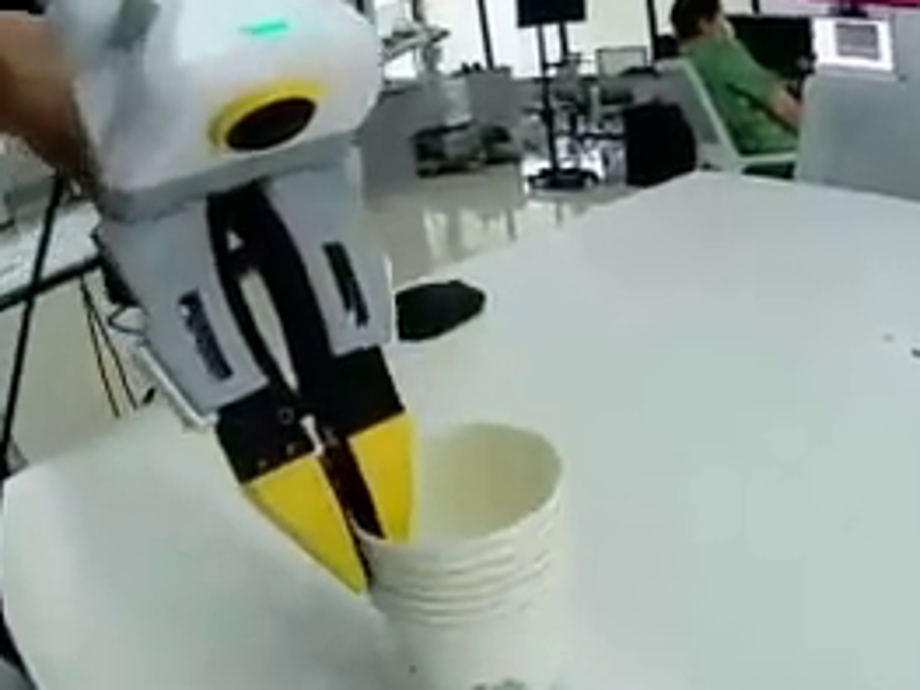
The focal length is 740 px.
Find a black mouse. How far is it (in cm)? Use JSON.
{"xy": [432, 306], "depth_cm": 65.9}
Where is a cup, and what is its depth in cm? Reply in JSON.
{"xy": [470, 593], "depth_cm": 21.8}
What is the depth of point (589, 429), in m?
0.47
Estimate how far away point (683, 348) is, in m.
0.56
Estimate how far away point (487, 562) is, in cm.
21.3
